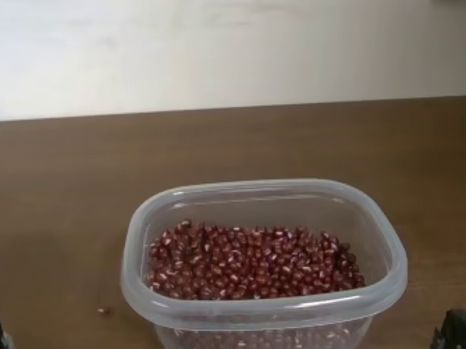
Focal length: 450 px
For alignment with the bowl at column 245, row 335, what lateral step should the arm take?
1 cm right

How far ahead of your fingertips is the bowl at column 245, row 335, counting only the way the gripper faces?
Around 11 cm

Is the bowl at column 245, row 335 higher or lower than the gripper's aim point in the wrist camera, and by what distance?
12 cm down

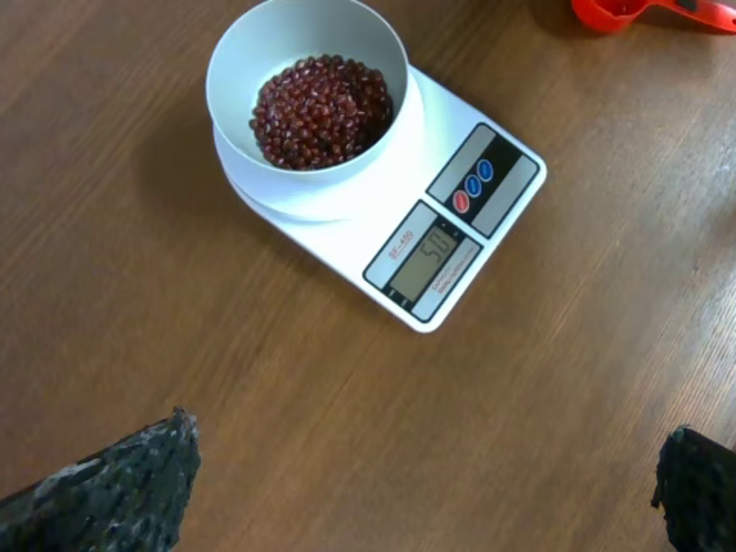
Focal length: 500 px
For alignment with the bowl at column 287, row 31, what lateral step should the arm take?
10 cm left

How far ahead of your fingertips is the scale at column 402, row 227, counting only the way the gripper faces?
Around 25 cm

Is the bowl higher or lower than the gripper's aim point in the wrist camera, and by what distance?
7 cm up

